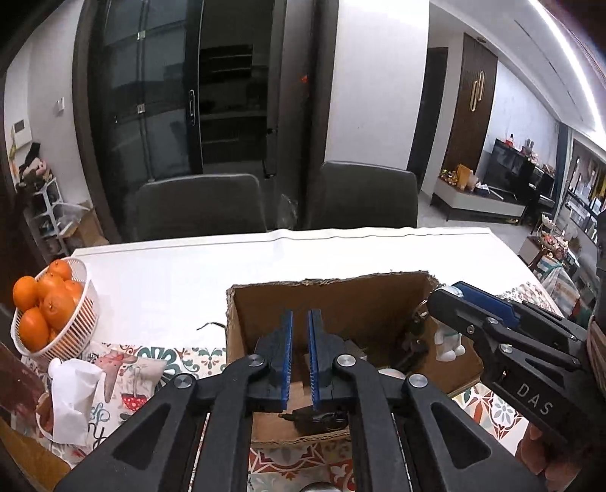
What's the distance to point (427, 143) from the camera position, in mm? Approx. 2423mm.
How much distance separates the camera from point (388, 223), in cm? Approx. 75.8cm.
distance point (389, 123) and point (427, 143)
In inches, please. Approx. 70.7in.
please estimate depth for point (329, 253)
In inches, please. Approx. 20.0in.
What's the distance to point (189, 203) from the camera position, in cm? Approx. 54.6cm.
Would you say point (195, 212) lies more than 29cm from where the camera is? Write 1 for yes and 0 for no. 1
